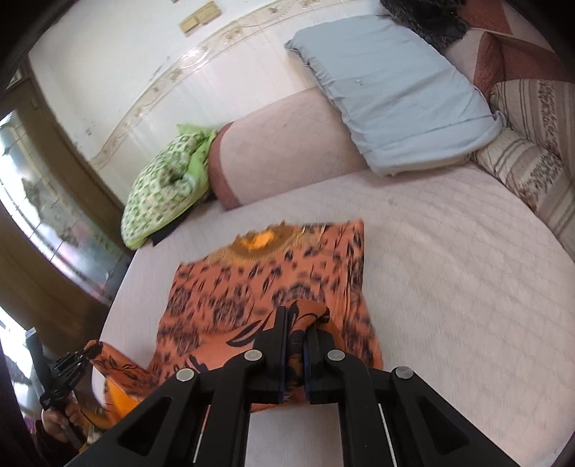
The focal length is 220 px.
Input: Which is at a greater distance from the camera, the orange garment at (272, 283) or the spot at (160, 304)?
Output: the spot at (160, 304)
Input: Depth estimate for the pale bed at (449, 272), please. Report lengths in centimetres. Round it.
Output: 28 cm
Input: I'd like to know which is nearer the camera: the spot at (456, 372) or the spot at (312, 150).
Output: the spot at (456, 372)
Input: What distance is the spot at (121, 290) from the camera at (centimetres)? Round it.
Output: 67 cm
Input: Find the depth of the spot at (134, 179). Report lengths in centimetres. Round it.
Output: 100 cm
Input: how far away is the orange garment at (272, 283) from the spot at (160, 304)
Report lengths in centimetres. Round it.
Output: 35 cm
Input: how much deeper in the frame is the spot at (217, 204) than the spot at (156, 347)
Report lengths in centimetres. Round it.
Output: 32 cm
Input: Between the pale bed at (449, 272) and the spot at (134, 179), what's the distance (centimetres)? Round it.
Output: 145 cm
